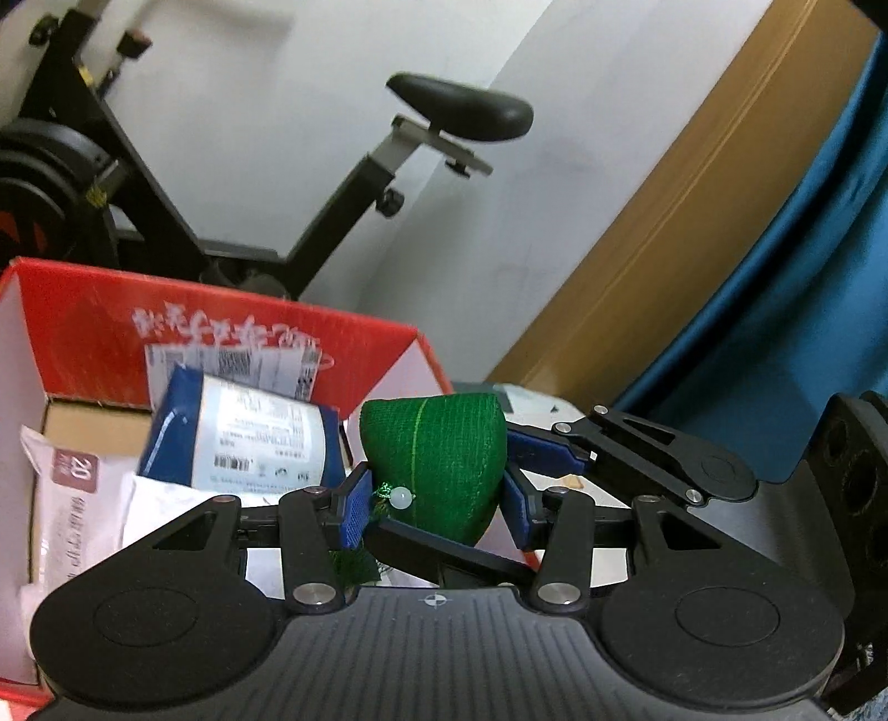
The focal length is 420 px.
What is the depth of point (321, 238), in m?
0.67
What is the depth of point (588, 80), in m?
0.58
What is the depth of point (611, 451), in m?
0.15
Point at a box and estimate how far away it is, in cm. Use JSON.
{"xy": [222, 333], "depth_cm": 24.1}
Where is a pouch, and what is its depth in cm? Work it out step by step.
Location: (439, 461)
Endpoints: (372, 469), (504, 469)
Apparent span = 504 - 372 = 132 px
True span ≈ 4.4 cm
Depth = focal length × true span / apparent span = 420 × 4.4 / 132 = 14.0 cm
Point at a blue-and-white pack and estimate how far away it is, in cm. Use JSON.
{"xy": [245, 438], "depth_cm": 23.7}
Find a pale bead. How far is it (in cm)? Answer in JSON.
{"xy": [401, 497], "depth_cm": 12.9}
